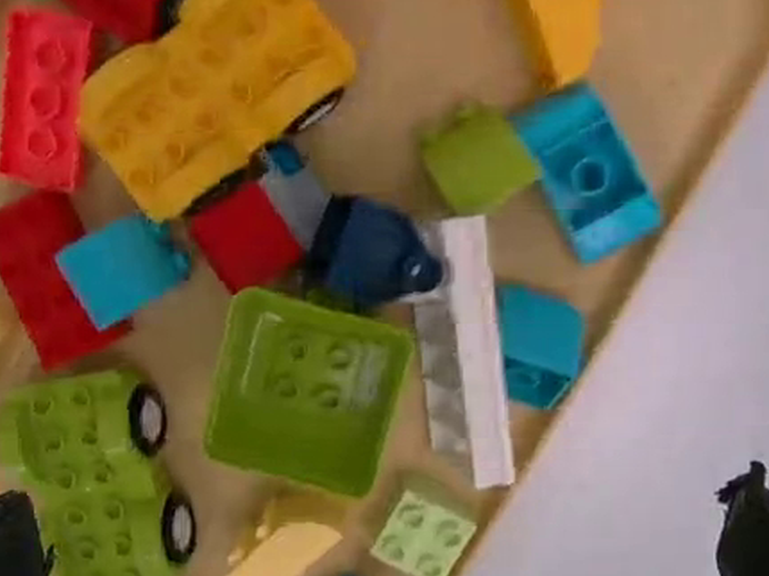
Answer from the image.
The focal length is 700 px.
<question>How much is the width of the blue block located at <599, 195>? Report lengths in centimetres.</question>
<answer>3.2 cm</answer>
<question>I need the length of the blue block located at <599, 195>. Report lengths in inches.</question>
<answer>2.4 in</answer>
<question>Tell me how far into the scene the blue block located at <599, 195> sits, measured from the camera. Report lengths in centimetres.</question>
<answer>24.9 cm</answer>
